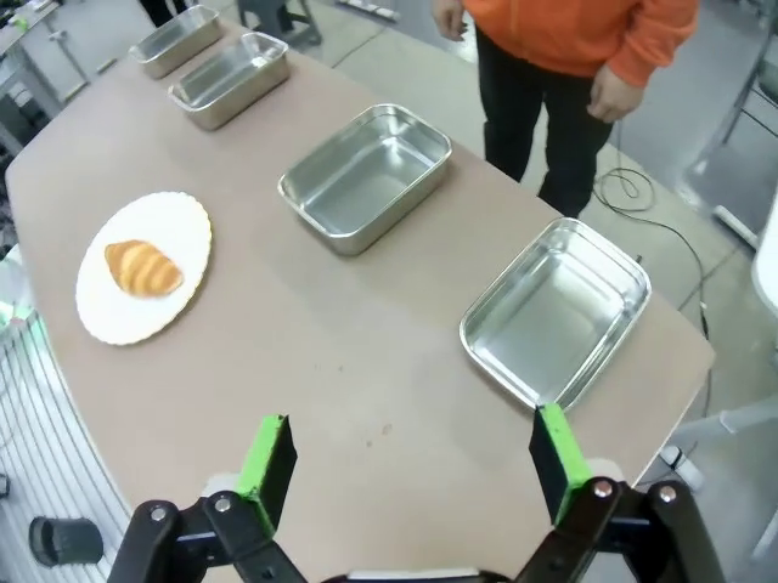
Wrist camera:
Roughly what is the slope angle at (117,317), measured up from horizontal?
11 degrees.
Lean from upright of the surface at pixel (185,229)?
80 degrees.
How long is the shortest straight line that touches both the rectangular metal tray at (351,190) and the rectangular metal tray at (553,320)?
12.6 centimetres.
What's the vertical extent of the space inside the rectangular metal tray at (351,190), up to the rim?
5.1 centimetres.
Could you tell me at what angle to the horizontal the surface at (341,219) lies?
1 degree.
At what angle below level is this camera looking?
65 degrees.
